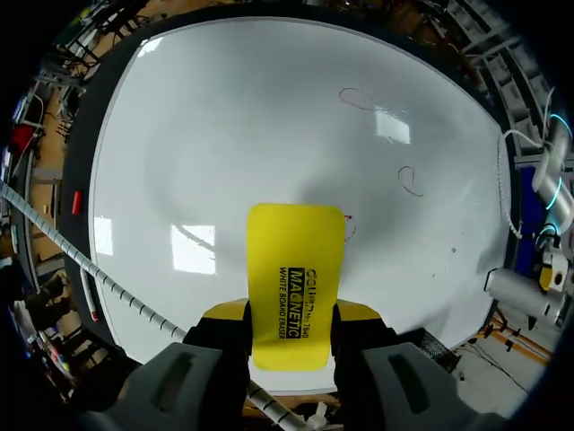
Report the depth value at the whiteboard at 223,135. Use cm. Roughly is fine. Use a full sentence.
The whiteboard at 223,135 appears at a camera distance of 17 cm.
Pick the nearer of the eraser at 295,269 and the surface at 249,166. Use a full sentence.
When the eraser at 295,269 and the surface at 249,166 are compared by distance to the camera, the closer is the eraser at 295,269.
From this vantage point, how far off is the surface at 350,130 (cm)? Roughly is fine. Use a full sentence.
Looking through the camera, the surface at 350,130 is about 18 cm away.
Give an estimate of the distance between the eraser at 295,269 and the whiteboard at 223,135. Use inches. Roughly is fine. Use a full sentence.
The distance of the eraser at 295,269 from the whiteboard at 223,135 is about 6 in.
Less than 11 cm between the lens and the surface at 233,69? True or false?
false
